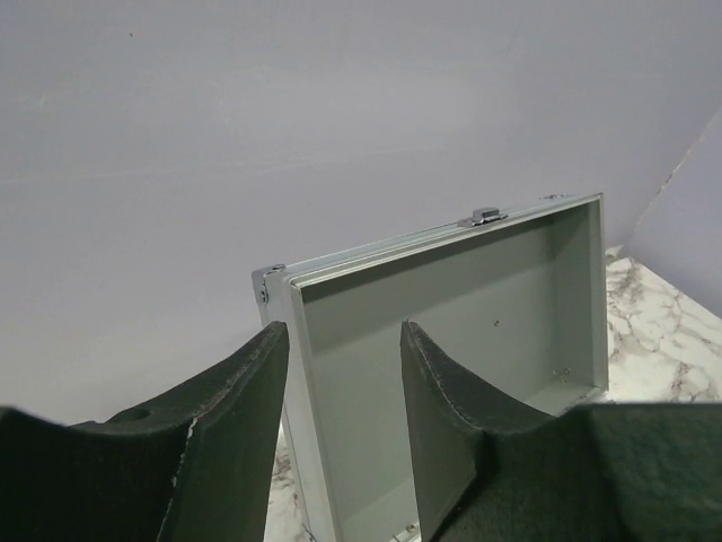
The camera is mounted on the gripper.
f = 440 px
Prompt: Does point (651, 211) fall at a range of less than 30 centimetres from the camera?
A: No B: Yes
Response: A

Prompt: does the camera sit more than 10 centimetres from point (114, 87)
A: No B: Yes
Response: B

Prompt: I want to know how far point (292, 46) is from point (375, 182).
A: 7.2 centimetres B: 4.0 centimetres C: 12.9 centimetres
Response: C

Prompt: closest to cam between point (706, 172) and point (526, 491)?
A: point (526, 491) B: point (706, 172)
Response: A

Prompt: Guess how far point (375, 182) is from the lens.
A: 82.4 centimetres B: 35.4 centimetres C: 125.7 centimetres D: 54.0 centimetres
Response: B

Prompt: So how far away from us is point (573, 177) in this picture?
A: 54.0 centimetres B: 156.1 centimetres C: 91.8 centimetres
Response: A

